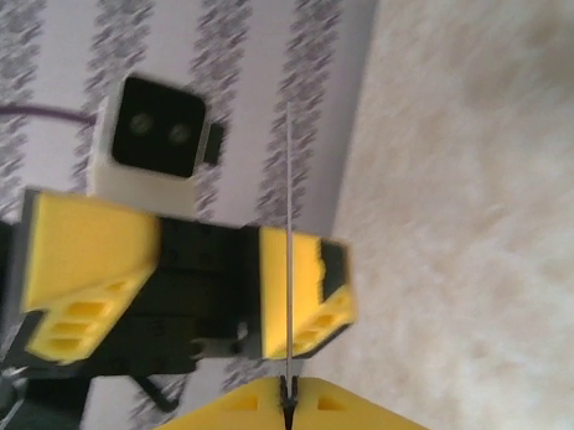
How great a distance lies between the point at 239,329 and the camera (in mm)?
229

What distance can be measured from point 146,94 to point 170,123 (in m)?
0.02

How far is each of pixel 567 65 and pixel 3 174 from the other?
661mm

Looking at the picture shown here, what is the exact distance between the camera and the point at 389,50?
2.006 ft

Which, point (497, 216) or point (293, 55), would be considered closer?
point (497, 216)

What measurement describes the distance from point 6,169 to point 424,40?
55.7 cm

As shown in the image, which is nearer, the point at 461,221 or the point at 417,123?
the point at 461,221

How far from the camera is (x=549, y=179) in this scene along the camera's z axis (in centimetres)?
31.5

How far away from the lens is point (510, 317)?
329 mm

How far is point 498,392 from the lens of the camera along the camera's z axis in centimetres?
32.7

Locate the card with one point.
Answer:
(288, 228)

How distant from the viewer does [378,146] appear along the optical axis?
1.954ft

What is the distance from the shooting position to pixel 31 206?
135 mm

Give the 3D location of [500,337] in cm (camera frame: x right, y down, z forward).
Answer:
(14.8, 8.5, 33.5)

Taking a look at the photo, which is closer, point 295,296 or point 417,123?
point 295,296

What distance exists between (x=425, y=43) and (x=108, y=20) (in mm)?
424

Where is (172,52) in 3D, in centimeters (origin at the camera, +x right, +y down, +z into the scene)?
(-16.1, -22.9, 68.9)

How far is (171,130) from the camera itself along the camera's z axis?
0.22m
